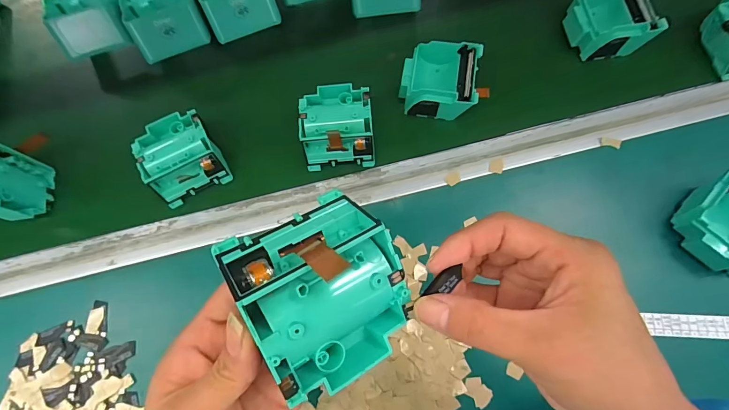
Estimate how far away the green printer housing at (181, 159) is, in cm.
39.2
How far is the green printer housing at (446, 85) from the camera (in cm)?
40.5
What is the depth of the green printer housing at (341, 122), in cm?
39.5
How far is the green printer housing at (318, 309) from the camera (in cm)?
18.8
